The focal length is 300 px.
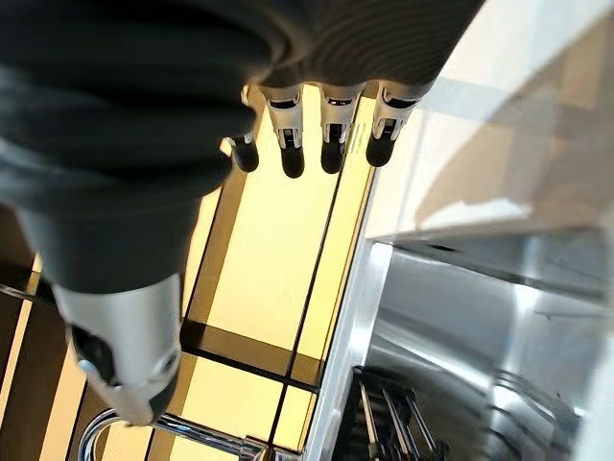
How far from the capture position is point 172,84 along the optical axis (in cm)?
4.7

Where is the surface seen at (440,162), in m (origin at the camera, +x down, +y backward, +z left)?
(-0.063, -0.234, -0.114)

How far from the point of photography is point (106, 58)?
0.04m

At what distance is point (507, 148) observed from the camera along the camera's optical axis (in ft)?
0.54

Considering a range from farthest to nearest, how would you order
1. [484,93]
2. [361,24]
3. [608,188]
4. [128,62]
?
[484,93] → [608,188] → [361,24] → [128,62]

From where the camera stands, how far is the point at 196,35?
45 mm

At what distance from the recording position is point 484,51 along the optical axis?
7.86 inches

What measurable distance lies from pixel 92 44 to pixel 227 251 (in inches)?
33.58

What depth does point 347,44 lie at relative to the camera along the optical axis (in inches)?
2.73

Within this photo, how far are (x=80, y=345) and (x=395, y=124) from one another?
132mm

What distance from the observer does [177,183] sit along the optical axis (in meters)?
0.06

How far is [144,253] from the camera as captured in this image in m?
0.06

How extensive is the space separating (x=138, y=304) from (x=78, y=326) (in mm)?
15

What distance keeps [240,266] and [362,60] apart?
82.6 centimetres

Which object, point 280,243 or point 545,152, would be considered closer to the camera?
point 545,152

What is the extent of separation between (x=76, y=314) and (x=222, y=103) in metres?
0.05

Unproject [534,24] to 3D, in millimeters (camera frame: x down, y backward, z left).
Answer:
(-115, -156, -127)

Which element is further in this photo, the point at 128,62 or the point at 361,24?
the point at 361,24

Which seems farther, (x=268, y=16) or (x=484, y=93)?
(x=484, y=93)

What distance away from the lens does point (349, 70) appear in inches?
3.14

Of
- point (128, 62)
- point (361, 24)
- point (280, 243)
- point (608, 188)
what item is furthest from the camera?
point (280, 243)

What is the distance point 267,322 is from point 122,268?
2.781 feet

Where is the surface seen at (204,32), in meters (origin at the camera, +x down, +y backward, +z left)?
(-0.032, -0.046, 0.013)
